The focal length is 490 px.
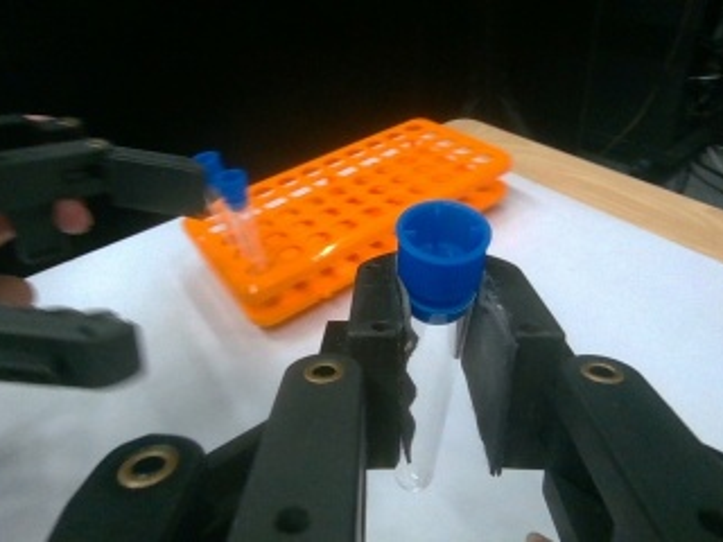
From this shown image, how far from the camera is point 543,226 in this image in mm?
390

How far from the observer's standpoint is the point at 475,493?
234 millimetres

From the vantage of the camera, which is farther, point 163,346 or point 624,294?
point 163,346

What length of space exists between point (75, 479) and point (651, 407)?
0.30 meters

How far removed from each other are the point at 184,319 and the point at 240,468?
321 millimetres

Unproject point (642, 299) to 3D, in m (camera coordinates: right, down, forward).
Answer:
(0.186, 0.019, 0.315)

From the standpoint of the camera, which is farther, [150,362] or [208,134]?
[208,134]

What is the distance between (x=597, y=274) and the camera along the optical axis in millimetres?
338

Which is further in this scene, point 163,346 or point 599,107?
point 599,107

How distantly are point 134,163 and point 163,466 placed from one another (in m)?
0.18

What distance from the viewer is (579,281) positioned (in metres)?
0.34

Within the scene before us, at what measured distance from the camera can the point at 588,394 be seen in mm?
64

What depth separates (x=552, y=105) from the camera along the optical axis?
4.658ft

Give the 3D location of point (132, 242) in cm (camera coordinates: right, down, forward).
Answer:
(-20.8, -2.6, 45.4)

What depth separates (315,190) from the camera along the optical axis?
0.39 meters

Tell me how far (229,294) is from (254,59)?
81.0 cm

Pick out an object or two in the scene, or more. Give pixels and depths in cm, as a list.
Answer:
- blue-capped tube (434, 339): 9.2 cm

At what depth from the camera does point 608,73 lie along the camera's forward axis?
4.254 feet
